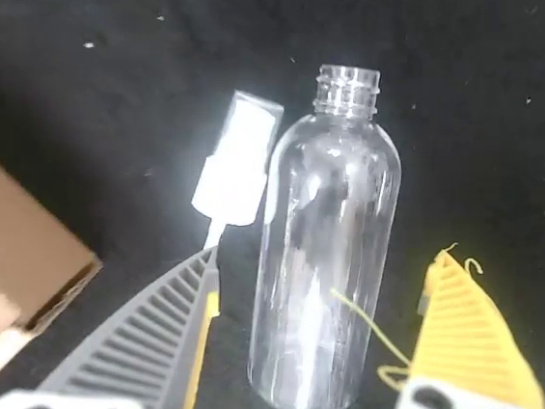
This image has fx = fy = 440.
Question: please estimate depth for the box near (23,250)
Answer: About 0.153 meters.

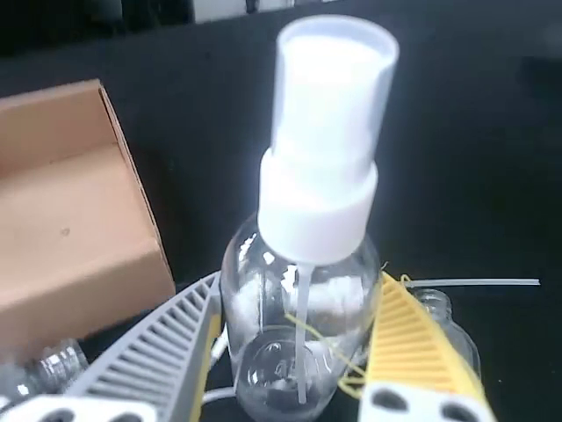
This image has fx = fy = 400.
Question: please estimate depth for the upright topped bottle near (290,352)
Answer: About 0.105 meters.

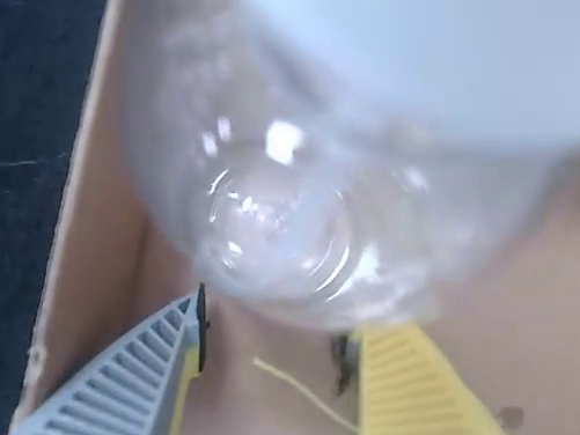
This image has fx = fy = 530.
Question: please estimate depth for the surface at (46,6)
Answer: About 0.133 meters.

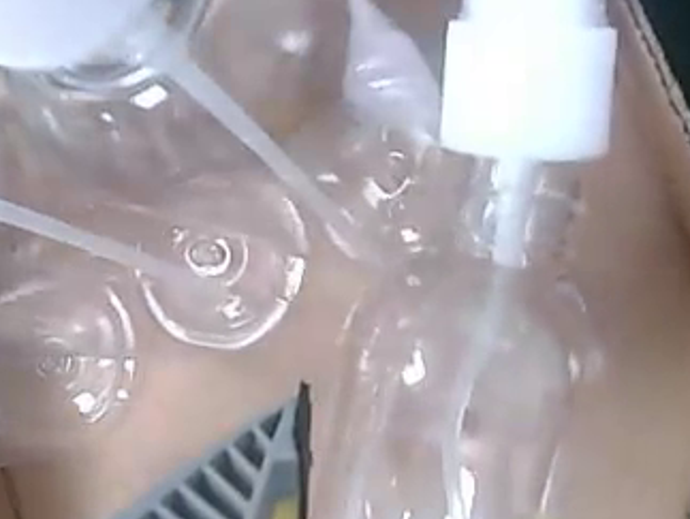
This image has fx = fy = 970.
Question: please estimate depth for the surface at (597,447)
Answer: About 0.170 meters.

